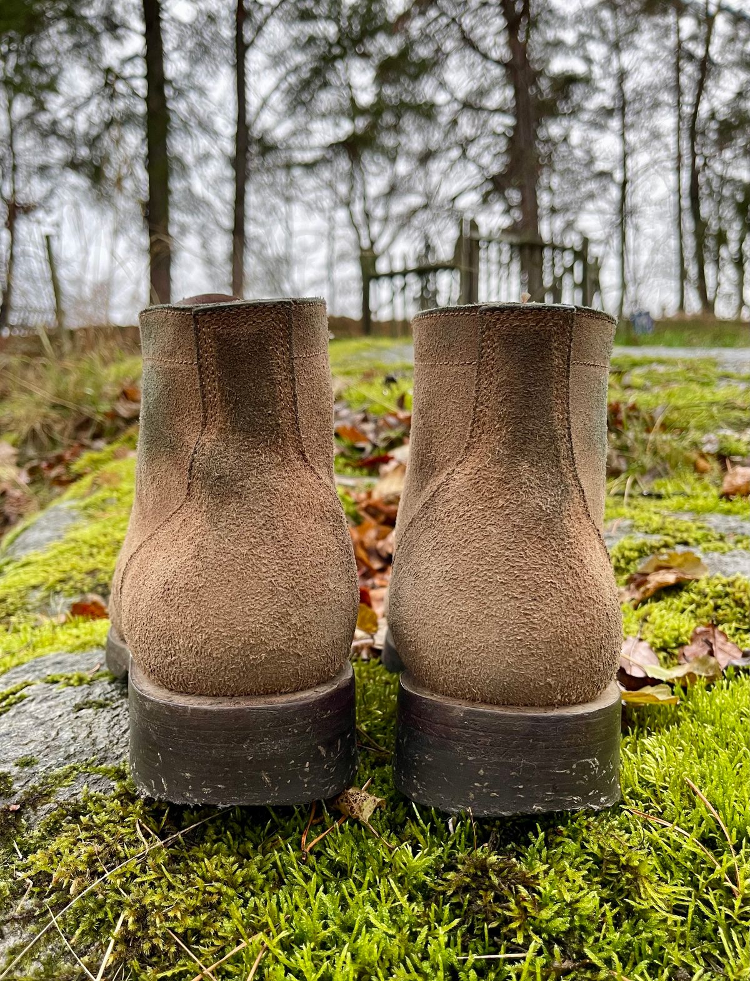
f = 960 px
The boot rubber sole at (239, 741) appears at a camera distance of 0.294 m.
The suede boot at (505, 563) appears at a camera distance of 0.307 m.
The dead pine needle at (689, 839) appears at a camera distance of 0.300 m.
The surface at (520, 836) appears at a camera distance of 0.307 m.
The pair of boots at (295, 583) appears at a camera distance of 0.308 m.
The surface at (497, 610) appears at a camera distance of 0.302 m.
